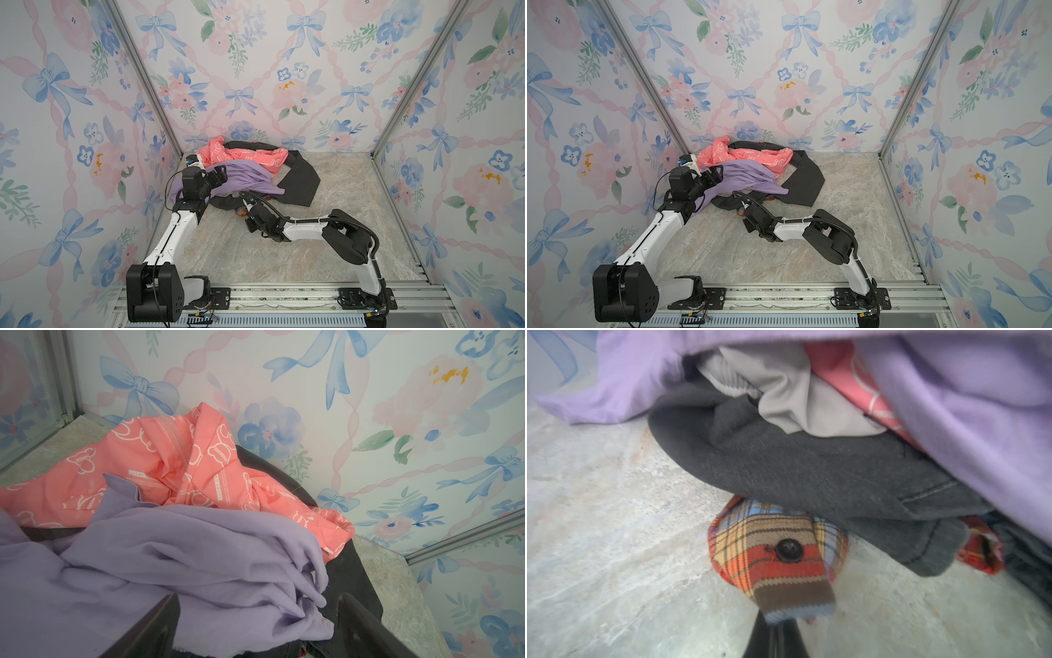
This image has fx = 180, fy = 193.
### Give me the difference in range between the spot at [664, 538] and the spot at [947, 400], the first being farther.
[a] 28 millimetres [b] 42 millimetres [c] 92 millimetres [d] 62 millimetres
[d]

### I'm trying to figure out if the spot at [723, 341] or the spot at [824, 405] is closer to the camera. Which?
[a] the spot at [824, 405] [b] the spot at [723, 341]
[b]

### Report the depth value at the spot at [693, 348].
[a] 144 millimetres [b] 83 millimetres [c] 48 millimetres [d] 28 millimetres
[a]

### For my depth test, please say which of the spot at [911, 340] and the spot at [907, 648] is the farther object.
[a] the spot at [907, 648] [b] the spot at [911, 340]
[a]

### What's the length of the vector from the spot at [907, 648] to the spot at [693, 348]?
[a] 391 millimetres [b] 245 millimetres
[b]

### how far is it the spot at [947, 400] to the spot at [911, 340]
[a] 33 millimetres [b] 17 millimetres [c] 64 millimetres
[a]

